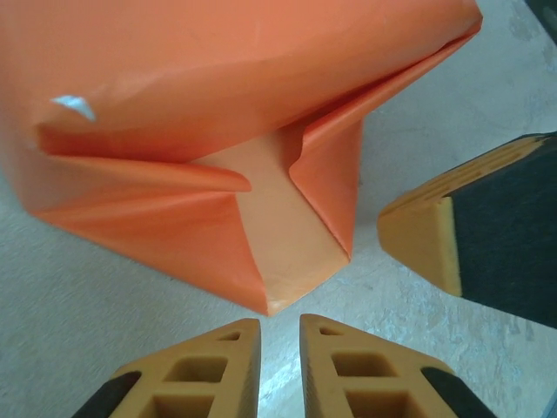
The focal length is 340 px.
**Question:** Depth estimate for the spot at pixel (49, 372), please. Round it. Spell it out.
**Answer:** Ten centimetres.

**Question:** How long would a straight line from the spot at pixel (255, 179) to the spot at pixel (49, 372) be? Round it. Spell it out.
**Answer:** Ten centimetres.

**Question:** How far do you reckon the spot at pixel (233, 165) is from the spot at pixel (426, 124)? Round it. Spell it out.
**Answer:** Fourteen centimetres.

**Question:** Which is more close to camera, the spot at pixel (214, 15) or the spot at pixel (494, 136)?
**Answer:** The spot at pixel (214, 15).

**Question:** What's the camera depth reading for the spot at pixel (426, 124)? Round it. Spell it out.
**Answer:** Twenty-one centimetres.

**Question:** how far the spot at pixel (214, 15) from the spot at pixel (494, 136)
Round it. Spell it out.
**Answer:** Twenty-five centimetres.

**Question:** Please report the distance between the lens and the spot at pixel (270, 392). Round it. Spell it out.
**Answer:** Thirteen centimetres.

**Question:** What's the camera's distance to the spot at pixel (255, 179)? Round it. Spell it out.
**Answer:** Fifteen centimetres.

